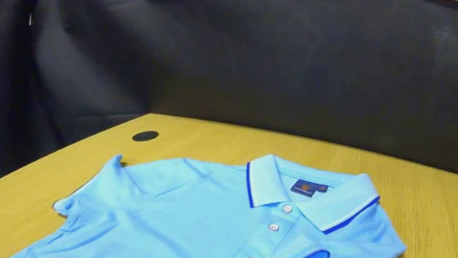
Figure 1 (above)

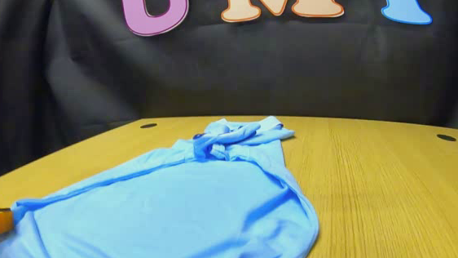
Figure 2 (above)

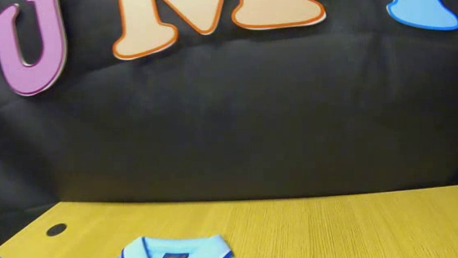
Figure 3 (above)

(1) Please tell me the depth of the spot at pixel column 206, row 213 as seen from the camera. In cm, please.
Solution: 46.8 cm
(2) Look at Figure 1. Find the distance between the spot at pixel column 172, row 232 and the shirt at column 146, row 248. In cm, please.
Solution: 3.2 cm
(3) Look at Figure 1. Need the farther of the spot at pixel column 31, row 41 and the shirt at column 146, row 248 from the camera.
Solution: the spot at pixel column 31, row 41
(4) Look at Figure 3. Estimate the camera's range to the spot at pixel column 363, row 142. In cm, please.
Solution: 41.5 cm
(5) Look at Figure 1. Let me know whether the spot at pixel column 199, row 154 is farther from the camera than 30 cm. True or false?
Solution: true
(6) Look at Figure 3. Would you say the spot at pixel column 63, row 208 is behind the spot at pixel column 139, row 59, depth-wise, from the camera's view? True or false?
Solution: true
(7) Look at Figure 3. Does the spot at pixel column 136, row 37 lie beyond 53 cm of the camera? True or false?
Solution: false
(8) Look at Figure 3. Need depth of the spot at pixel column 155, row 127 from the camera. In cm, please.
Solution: 46.5 cm
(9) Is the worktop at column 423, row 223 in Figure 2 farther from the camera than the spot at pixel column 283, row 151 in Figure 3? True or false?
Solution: false
